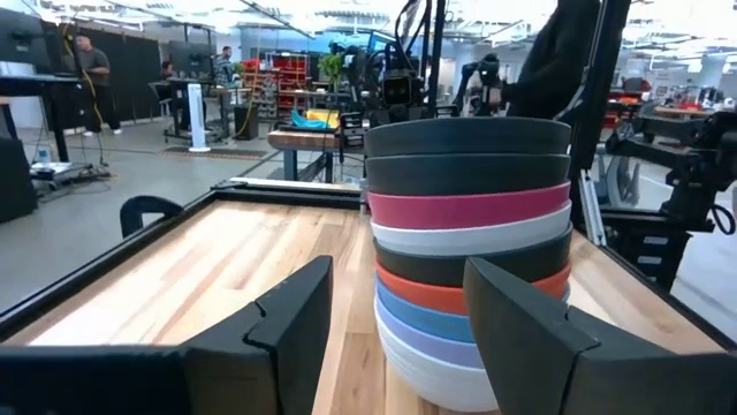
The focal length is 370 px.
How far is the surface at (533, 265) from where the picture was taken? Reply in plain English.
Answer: It's about 0.22 meters away.
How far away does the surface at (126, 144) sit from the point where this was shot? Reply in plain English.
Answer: Roughly 5.37 meters from the viewpoint.
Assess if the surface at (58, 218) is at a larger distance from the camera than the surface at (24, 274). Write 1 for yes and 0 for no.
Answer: 1
